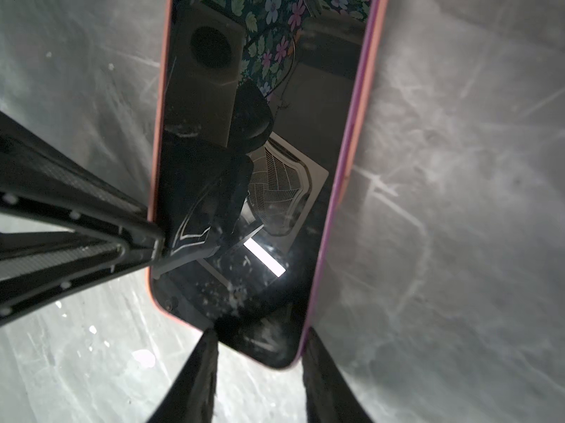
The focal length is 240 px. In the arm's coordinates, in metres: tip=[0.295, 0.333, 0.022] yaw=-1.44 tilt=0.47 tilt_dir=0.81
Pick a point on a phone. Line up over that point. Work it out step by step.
Phone: pixel (244, 205)
Spot straight below the gripper: (254, 337)
Gap right in the image ≈ -0.005 m
Gap up in the image ≈ 0.050 m
Image right, in the arm's axes = (cos(yaw), sin(yaw)) = (cos(-1.44), sin(-1.44)) = (0.130, -0.991)
Image up, in the arm's axes = (-sin(yaw), cos(yaw)) = (0.991, 0.130)
Move = gap right * image right + gap up * image up = -0.005 * (0.130, -0.991) + 0.050 * (0.991, 0.130) = (0.049, 0.011) m
Target = tip + move = (0.295, 0.333) + (0.049, 0.011) = (0.344, 0.344) m
Distance to move = sqrt(0.049^2 + 0.011^2) = 0.050 m
Already lined up (within 0.02 m)? 0.050 >= 0.02, so no
